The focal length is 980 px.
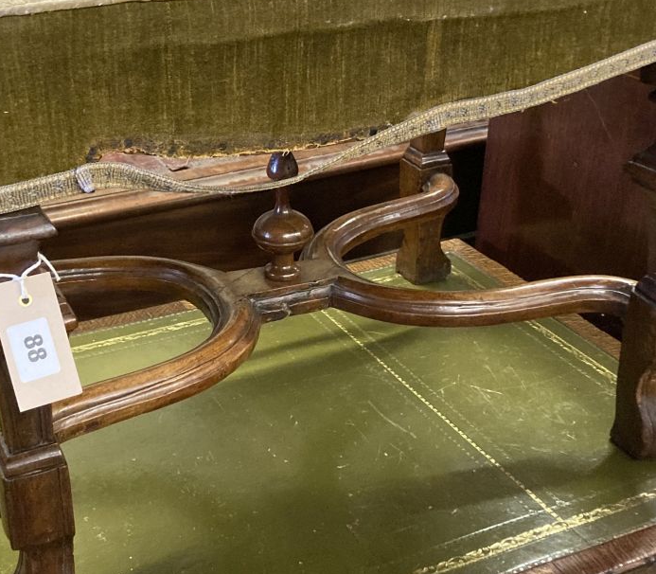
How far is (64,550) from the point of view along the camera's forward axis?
740 millimetres

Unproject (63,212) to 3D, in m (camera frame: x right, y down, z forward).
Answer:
(-0.34, -0.09, 1.24)

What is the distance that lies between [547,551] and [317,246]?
0.39 metres

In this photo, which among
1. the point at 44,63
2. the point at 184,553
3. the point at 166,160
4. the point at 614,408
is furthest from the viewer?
the point at 166,160

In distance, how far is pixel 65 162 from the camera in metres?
0.60

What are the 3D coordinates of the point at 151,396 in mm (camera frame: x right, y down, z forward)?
(-136, 85, 757)

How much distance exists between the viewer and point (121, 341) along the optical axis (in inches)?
46.3

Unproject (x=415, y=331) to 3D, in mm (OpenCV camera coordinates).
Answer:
(109, 56, 1222)

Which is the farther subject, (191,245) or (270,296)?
(191,245)

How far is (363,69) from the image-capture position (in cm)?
67

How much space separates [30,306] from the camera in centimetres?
64

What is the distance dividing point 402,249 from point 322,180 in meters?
0.17

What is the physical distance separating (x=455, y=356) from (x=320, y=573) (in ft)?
1.32

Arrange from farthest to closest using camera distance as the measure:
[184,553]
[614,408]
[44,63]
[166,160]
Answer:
[166,160] → [614,408] → [184,553] → [44,63]

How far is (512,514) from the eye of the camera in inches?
36.0

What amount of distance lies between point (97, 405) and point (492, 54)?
393mm

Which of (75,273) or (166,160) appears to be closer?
(75,273)

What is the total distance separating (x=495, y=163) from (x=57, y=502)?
909 millimetres

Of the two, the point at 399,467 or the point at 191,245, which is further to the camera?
the point at 191,245

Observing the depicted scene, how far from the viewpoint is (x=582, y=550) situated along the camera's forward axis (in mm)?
864

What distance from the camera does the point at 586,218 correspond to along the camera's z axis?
4.19 ft

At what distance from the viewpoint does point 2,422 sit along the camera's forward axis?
0.69 meters

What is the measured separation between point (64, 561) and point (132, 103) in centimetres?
36
